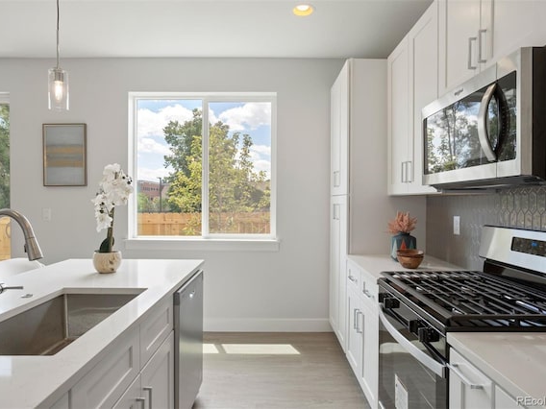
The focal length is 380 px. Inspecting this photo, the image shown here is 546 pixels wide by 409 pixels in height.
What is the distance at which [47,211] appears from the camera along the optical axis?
12.0ft

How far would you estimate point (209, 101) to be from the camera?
3.76m

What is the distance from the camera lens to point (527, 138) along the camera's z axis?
1240 mm

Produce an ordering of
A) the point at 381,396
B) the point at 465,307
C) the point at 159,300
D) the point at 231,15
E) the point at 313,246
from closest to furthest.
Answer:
the point at 465,307 < the point at 159,300 < the point at 381,396 < the point at 231,15 < the point at 313,246

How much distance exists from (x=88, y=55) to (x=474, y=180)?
11.4ft

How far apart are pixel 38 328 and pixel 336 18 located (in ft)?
8.74

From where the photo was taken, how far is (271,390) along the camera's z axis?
8.39ft

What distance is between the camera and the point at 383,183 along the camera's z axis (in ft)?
9.31

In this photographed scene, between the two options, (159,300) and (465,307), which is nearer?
(465,307)

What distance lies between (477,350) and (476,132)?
0.91m

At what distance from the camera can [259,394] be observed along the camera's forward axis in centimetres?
251

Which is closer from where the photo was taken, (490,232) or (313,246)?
(490,232)

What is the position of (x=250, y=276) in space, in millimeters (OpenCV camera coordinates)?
(-217, 686, 3642)

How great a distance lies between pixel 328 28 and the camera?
2.95 m

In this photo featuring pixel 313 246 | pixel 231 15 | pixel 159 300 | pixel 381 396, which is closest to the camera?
pixel 159 300

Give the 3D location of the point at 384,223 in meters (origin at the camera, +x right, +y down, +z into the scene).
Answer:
(0.83, 0.14, 2.85)

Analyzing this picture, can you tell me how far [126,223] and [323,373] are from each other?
7.37 feet

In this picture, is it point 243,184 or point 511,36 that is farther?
point 243,184

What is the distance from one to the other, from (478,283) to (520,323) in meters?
0.58

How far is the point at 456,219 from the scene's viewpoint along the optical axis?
95.3 inches

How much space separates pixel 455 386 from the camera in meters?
1.13

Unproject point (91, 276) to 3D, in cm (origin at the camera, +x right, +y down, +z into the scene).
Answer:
(-93, 37, 195)

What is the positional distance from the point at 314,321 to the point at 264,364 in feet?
2.73
